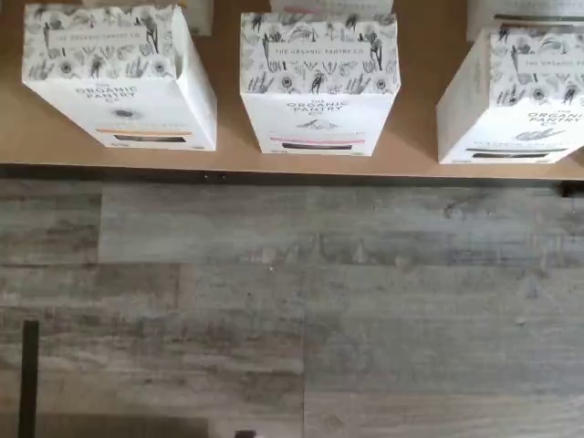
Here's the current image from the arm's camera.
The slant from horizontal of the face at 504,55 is 1 deg.
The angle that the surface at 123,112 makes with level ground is 89 deg.
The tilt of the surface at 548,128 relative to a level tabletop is 89 deg.
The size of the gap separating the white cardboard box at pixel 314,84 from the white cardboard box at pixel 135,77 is 4.3 cm.
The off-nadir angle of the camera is 8 deg.
